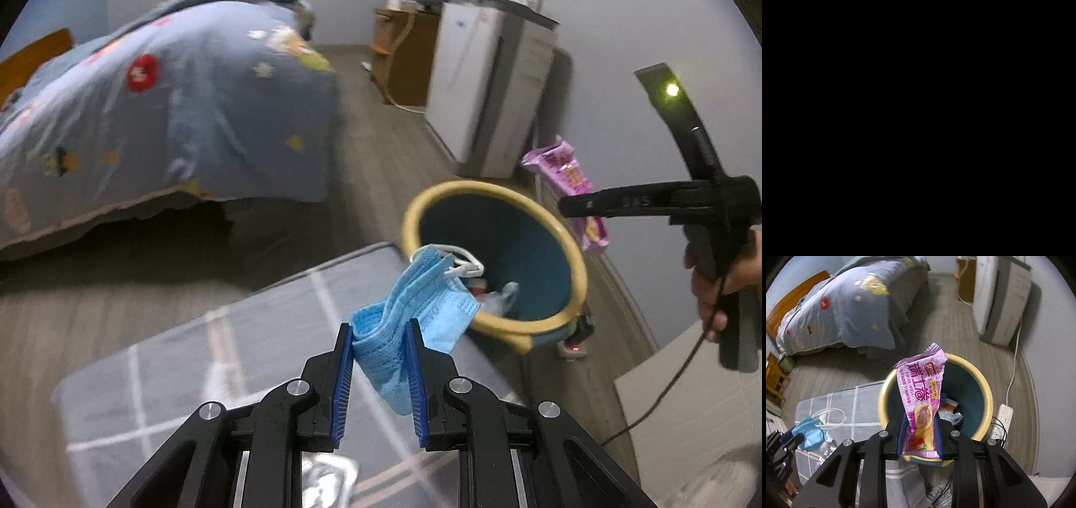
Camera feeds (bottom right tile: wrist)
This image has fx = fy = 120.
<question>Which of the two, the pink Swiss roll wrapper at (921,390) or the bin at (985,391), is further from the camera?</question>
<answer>the bin</answer>
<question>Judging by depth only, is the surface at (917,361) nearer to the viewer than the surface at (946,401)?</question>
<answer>yep</answer>
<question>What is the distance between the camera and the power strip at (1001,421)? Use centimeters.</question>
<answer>40.4 centimeters</answer>
